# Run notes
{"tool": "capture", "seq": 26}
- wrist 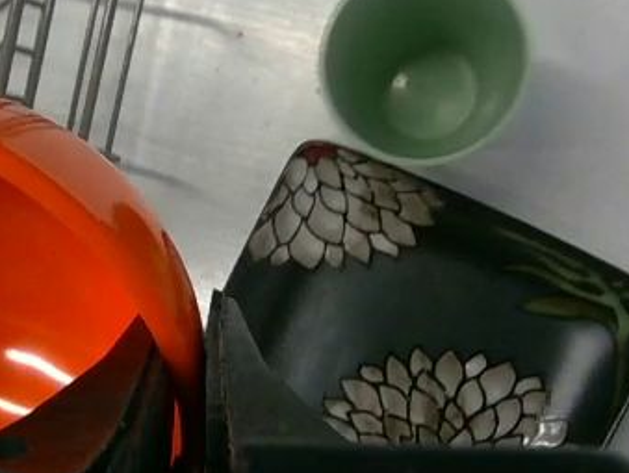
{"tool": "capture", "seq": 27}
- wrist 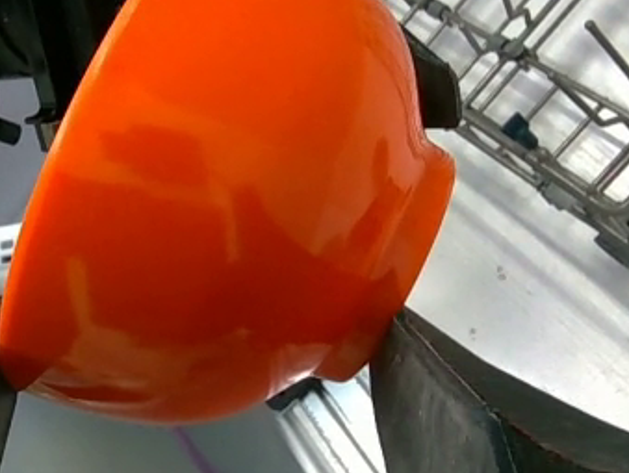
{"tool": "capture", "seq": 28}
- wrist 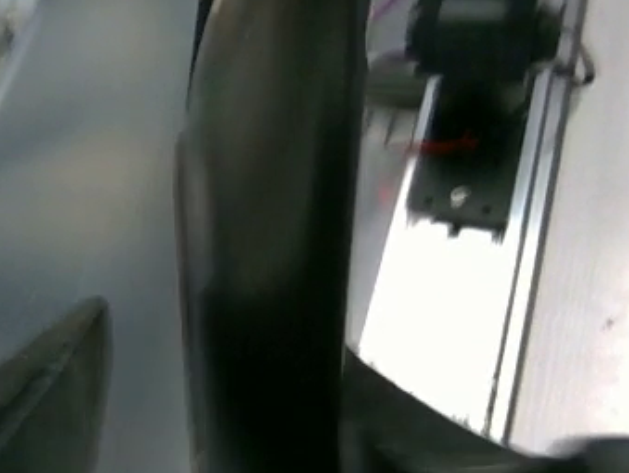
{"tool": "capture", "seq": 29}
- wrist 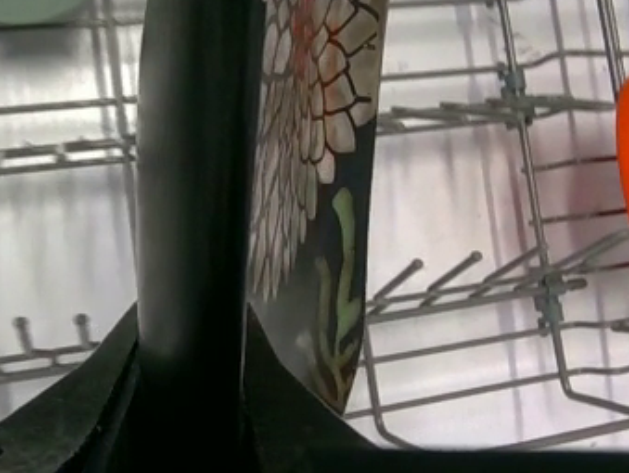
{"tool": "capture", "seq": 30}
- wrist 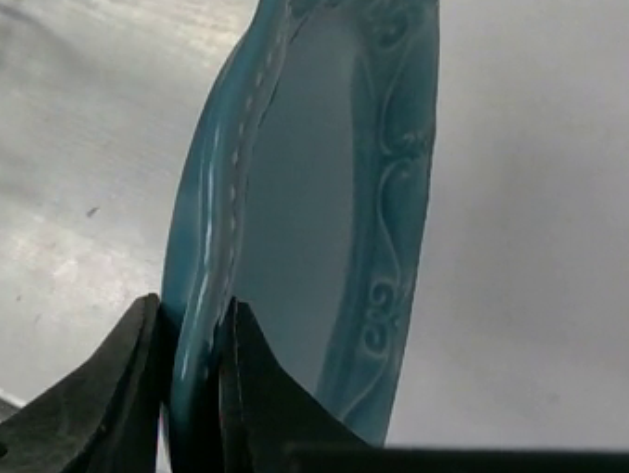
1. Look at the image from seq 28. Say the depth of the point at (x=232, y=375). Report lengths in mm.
95 millimetres
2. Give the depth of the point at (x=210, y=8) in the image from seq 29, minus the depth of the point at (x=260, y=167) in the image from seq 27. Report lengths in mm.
-28 millimetres
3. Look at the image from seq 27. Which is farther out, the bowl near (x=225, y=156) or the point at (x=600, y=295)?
The point at (x=600, y=295)
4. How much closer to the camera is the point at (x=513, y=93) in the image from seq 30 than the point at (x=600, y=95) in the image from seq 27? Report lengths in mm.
113 millimetres
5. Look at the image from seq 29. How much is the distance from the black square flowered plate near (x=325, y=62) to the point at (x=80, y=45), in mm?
226 millimetres
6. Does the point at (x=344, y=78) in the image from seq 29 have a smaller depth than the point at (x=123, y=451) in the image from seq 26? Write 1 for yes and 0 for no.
0
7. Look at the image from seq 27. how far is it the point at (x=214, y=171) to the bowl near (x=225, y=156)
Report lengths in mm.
3 millimetres
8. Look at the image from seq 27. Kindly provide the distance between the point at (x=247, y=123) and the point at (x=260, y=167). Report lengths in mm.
7 millimetres
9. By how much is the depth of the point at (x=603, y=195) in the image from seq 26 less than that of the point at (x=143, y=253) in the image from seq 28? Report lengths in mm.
203 millimetres
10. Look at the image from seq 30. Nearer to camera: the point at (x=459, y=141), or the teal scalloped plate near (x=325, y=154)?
The teal scalloped plate near (x=325, y=154)
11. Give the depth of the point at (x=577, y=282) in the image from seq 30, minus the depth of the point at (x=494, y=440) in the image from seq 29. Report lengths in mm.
-84 millimetres
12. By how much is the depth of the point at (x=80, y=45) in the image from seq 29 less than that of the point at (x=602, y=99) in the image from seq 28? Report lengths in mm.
200 millimetres
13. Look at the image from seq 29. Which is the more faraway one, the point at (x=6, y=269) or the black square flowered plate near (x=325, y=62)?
The point at (x=6, y=269)
